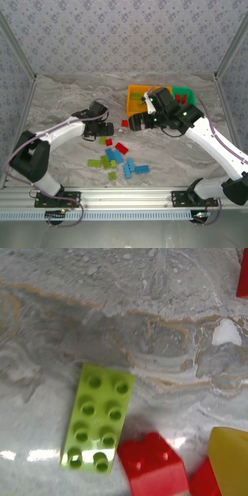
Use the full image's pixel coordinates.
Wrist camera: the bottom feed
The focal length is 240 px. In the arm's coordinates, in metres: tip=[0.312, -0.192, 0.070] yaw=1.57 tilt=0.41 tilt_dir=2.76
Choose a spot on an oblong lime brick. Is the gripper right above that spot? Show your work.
Oblong lime brick: pixel (98, 418)
Going straight down, the gripper lands at: (88, 408)
Error right in the picture ≈ 0.006 m
Error up in the picture ≈ -0.007 m
Picture right, in the arm's axes = (cos(yaw), sin(yaw)) = (cos(1.57), sin(1.57)) = (0.001, 1.000)
Picture up, in the arm's axes = (-sin(yaw), cos(yaw)) = (-1.000, 0.001)
Move = error right · picture right + error up · picture up = 0.006 · (0.001, 1.000) + (-0.007) · (-1.000, 0.001) = (0.007, 0.006) m
Target = tip + move = (0.312, -0.192) + (0.007, 0.006) = (0.319, -0.186) m
Length of the move = √(0.007² + 0.006²) = 0.009 m
Lined up (within 0.02 m)? 0.009 < 0.02, so yes
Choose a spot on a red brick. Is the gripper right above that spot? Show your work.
Red brick: pixel (151, 465)
Going straight down, the gripper lands at: (88, 408)
Error right in the picture ≈ 0.032 m
Error up in the picture ≈ -0.029 m
Picture right, in the arm's axes = (cos(yaw), sin(yaw)) = (cos(1.57), sin(1.57)) = (0.001, 1.000)
Picture up, in the arm's axes = (-sin(yaw), cos(yaw)) = (-1.000, 0.001)
Move = error right · picture right + error up · picture up = 0.032 · (0.001, 1.000) + (-0.029) · (-1.000, 0.001) = (0.029, 0.032) m
Target = tip + move = (0.312, -0.192) + (0.029, 0.032) = (0.341, -0.160) m
Length of the move = √(0.029² + 0.032²) = 0.043 m
Lined up (within 0.02 m)? 0.043 ≥ 0.02, so no
